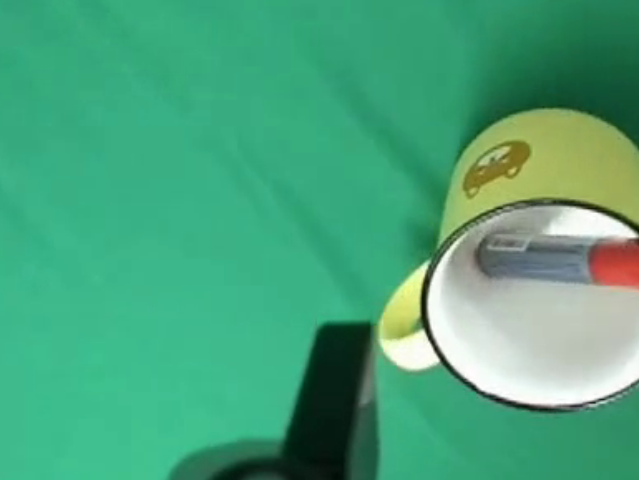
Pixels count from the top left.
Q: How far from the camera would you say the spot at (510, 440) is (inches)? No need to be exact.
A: 23
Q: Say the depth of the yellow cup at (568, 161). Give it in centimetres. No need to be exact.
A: 44
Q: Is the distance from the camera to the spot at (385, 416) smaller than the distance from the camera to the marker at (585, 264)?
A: no
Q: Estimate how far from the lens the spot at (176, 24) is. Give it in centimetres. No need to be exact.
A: 49
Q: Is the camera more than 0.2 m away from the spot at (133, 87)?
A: yes
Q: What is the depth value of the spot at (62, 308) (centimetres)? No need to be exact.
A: 58
